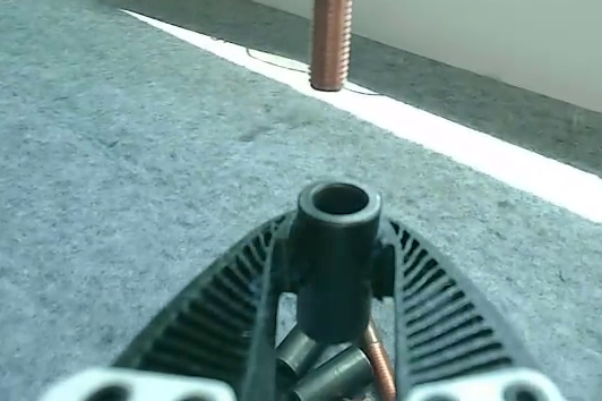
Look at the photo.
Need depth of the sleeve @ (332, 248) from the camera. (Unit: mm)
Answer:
About 110 millimetres.
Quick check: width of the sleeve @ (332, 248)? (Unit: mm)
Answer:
About 19 millimetres.
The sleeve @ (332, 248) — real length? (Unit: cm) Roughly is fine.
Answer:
About 4 centimetres.
